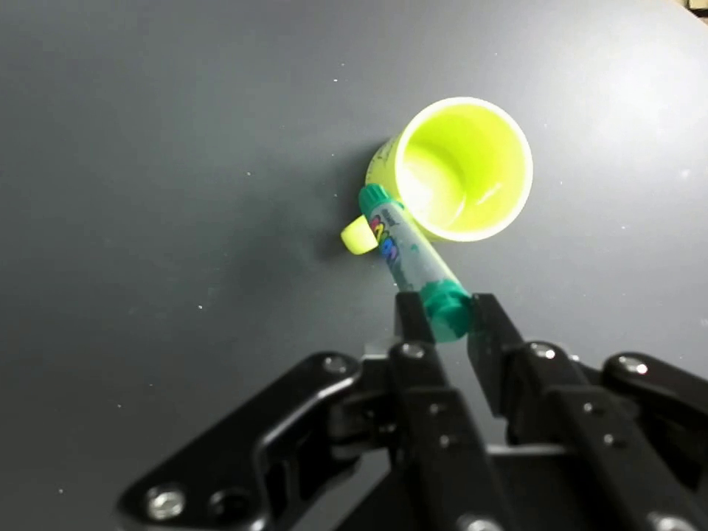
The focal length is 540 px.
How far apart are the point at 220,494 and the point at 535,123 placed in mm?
419

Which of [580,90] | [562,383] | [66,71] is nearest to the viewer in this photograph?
[562,383]

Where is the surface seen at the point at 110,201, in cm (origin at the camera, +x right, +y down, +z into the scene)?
(-17.1, -4.5, 37.9)

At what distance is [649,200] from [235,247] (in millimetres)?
346

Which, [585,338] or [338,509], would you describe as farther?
[585,338]

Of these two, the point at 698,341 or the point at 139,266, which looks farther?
the point at 698,341

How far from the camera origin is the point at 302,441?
106 mm

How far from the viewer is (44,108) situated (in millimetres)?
369

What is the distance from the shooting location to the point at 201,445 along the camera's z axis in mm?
95

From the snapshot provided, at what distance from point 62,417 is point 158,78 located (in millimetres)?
247

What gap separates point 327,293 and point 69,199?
0.19 metres

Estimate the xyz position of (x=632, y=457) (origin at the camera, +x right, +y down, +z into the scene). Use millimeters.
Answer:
(44, 30, 86)

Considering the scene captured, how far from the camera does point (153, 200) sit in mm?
384

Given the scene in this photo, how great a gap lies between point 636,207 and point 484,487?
1.468ft

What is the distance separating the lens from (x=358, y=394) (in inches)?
4.68

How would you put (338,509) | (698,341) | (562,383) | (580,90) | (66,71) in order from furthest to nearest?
(698,341) → (580,90) → (338,509) → (66,71) → (562,383)

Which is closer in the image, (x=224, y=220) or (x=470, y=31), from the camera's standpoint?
(x=224, y=220)

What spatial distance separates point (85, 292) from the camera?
37.8cm

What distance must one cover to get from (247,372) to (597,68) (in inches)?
14.67

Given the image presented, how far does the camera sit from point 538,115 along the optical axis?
17.27 inches

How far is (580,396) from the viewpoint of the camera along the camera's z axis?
0.337 feet

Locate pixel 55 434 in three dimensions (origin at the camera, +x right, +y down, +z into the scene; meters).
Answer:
(-0.209, 0.118, 0.377)

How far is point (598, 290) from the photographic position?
1.491 feet
